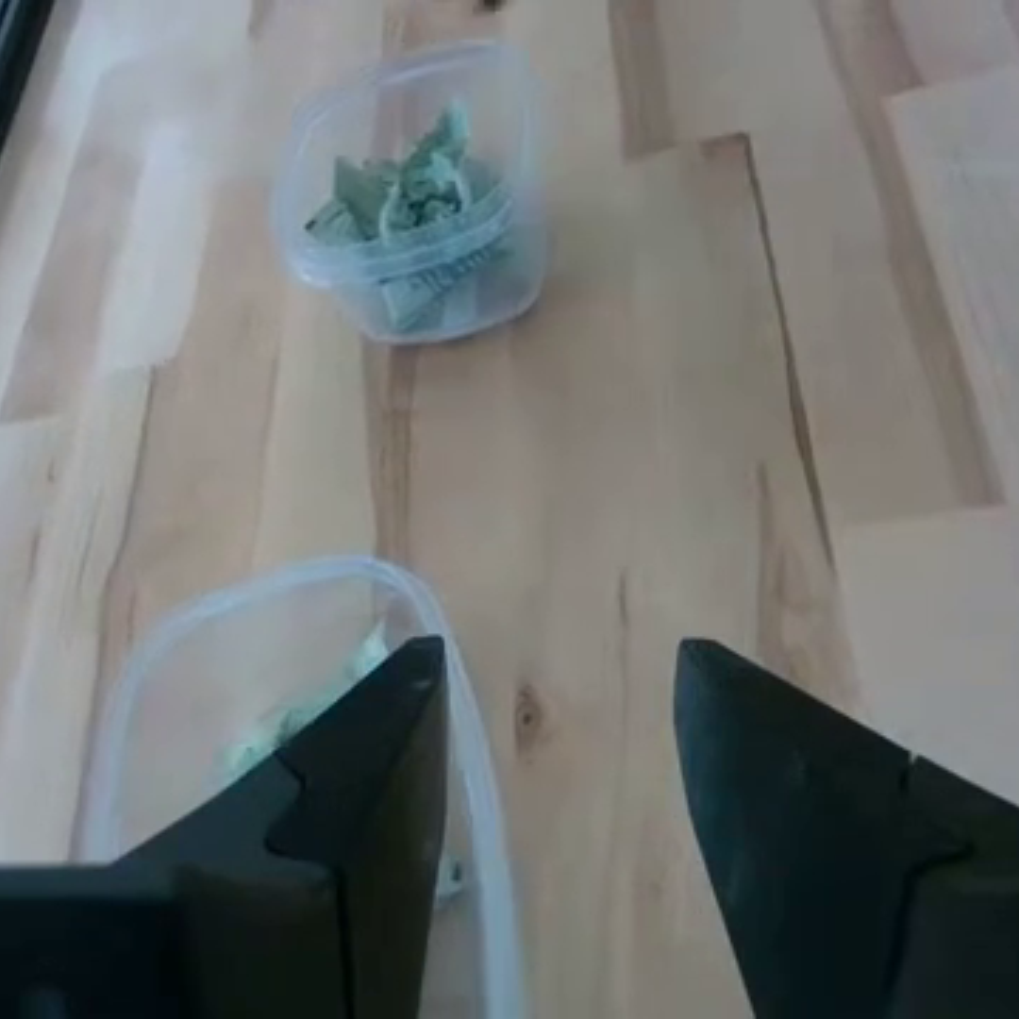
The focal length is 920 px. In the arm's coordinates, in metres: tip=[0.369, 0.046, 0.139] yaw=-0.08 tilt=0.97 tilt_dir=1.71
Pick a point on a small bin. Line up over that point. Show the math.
Small bin: at (431, 281)
Spot straight below the gripper: (702, 894)
Error right in the image ~ -0.056 m
Error up in the image ~ 0.181 m
Image right, in the arm's axes = (cos(yaw), sin(yaw)) = (cos(-0.08), sin(-0.08)) = (0.997, -0.080)
Image up, in the arm's axes = (-sin(yaw), cos(yaw)) = (0.080, 0.997)
Move = error right * image right + error up * image up = -0.056 * (0.997, -0.080) + 0.181 * (0.080, 0.997) = (-0.041, 0.185) m
Target = tip + move = (0.369, 0.046) + (-0.041, 0.185) = (0.328, 0.231) m
Distance to move = sqrt((-0.041)**2 + 0.185**2) = 0.189 m
Lined up before the move (within 0.02 m)? 0.189 >= 0.02, so no
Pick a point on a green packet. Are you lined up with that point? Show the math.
Green packet: at (394, 196)
Spot straight below the gripper: (702, 894)
Error right in the image ~ -0.060 m
Error up in the image ~ 0.199 m
Image right, in the arm's axes = (cos(yaw), sin(yaw)) = (cos(-0.08), sin(-0.08)) = (0.997, -0.080)
Image up, in the arm's axes = (-sin(yaw), cos(yaw)) = (0.080, 0.997)
Move = error right * image right + error up * image up = -0.060 * (0.997, -0.080) + 0.199 * (0.080, 0.997) = (-0.044, 0.203) m
Target = tip + move = (0.369, 0.046) + (-0.044, 0.203) = (0.325, 0.249) m
Distance to move = sqrt((-0.044)**2 + 0.203**2) = 0.208 m
Lined up (within 0.02 m)? 0.208 >= 0.02, so no
